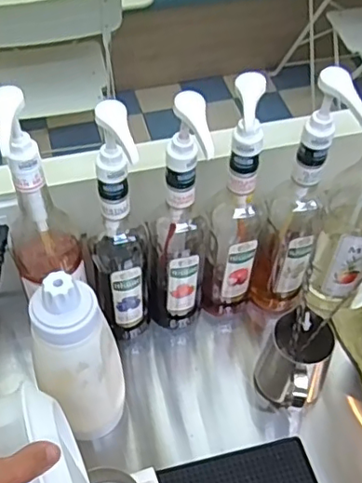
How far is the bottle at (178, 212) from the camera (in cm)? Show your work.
Endpoints: (188, 90), (172, 328)
Physical span ≈ 29.0 cm
Span in pixels = √((188 − 172)² + (328 − 90)²) = 239 px
Focal length ≈ 580 px
Distance from the camera = focal length × physical span ÷ span in pixels = 580 × 29.0 ÷ 239 = 70.4 cm
